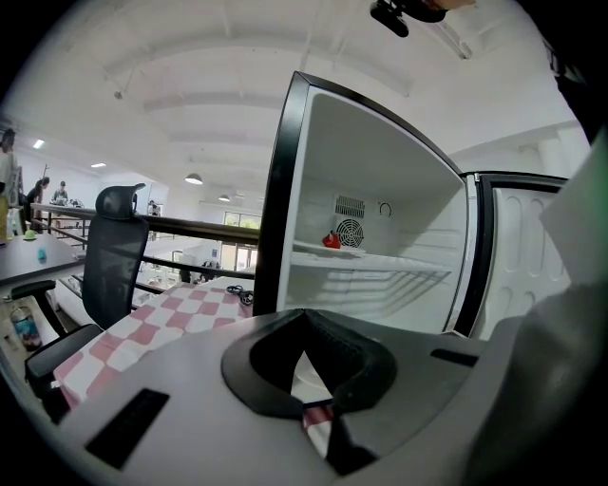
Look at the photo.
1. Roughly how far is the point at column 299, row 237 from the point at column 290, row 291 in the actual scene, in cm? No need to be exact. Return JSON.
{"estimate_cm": 13}
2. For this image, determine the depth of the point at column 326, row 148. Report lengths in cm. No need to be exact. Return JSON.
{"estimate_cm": 21}
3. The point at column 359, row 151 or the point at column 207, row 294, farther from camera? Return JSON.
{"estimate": "point at column 207, row 294"}
